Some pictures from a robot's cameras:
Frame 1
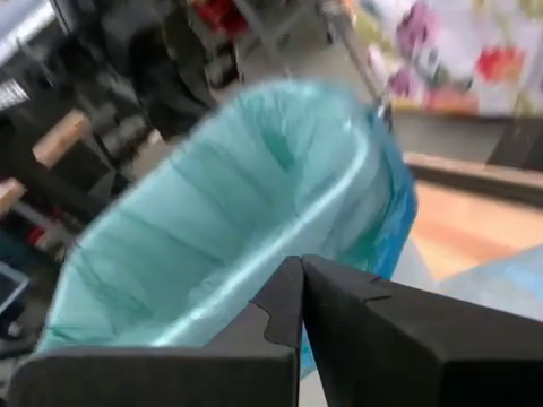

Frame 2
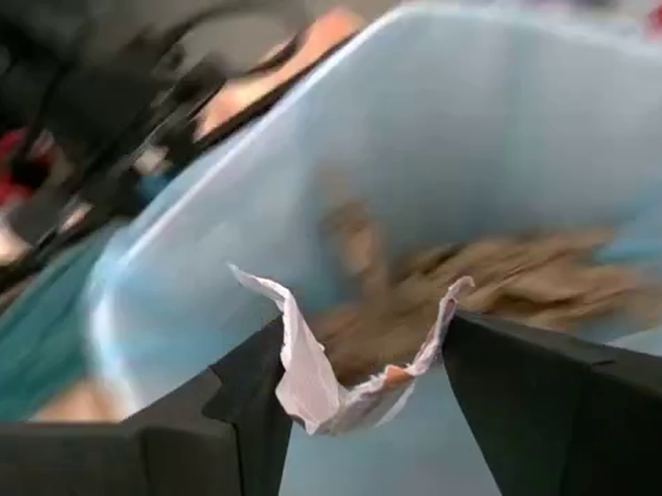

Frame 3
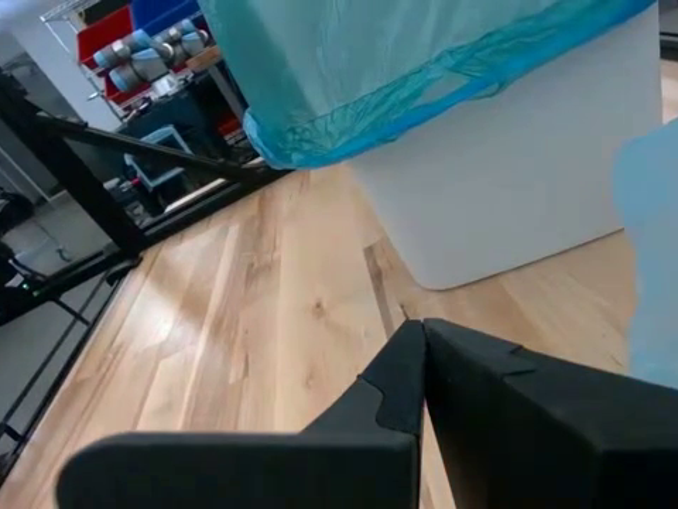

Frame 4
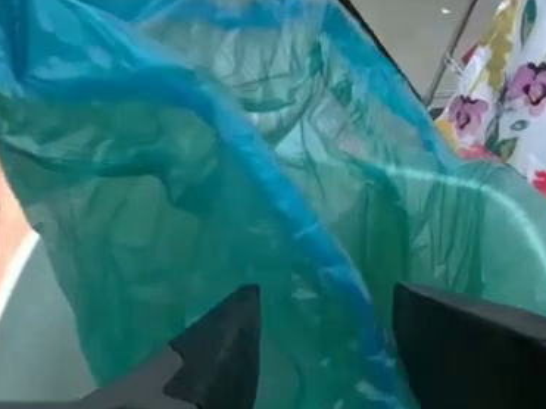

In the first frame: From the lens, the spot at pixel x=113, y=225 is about 30 centimeters away.
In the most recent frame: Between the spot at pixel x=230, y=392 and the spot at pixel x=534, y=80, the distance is 149 centimeters.
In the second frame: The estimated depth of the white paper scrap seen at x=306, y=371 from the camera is 9 centimeters.
